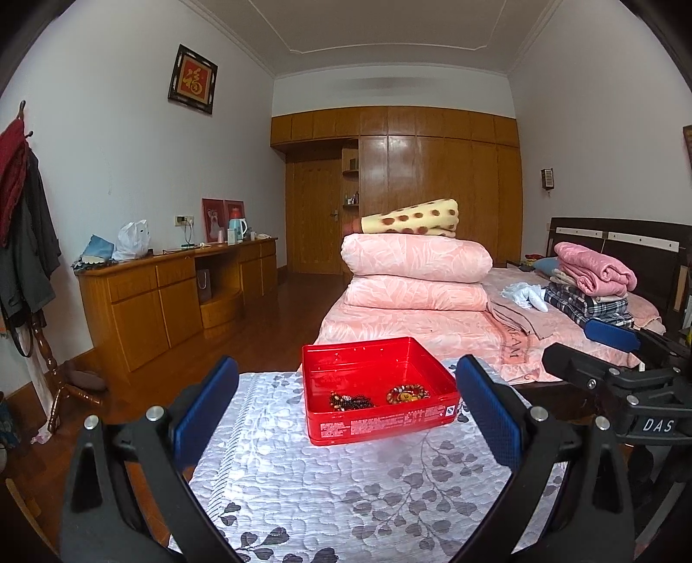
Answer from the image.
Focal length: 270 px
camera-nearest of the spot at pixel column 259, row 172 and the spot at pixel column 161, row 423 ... The spot at pixel column 161, row 423
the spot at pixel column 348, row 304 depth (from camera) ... 1.18 metres
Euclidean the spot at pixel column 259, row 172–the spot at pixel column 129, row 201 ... 2.21 metres
